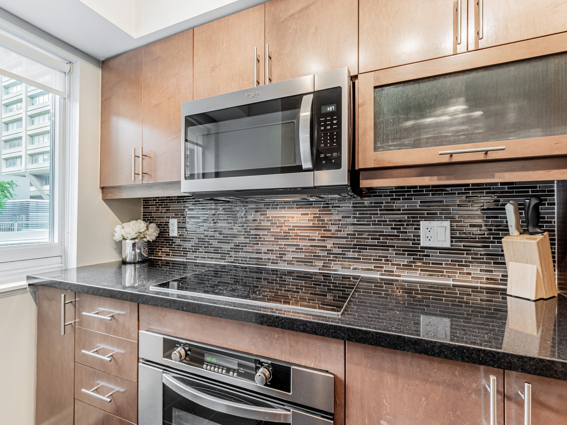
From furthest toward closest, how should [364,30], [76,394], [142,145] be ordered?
[142,145], [76,394], [364,30]

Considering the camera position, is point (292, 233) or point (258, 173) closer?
point (258, 173)

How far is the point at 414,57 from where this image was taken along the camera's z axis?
1.02m

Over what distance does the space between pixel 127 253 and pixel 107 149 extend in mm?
658

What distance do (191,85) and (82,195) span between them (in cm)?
93

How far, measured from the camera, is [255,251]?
1.65 metres

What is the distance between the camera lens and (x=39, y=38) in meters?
1.54

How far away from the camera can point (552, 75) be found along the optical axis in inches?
33.8

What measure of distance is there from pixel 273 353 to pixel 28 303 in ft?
4.54

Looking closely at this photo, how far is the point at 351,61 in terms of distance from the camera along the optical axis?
112cm

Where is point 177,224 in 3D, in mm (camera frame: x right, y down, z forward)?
(-705, 82, 1903)

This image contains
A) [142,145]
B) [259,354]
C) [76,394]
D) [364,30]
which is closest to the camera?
[259,354]

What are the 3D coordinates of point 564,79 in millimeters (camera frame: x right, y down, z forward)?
(857, -406, 846)

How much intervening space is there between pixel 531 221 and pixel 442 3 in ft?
2.76

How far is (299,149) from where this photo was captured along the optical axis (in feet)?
3.73

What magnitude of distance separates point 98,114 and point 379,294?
193 centimetres

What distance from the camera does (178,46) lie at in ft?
4.96

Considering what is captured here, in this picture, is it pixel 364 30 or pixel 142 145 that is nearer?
pixel 364 30

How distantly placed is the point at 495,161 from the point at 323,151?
58cm

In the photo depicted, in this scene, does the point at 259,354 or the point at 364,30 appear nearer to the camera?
the point at 259,354

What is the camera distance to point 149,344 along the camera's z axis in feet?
3.61

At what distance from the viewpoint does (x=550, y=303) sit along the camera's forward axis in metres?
0.92

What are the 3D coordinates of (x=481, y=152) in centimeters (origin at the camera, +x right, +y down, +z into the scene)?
(66, -20, 92)
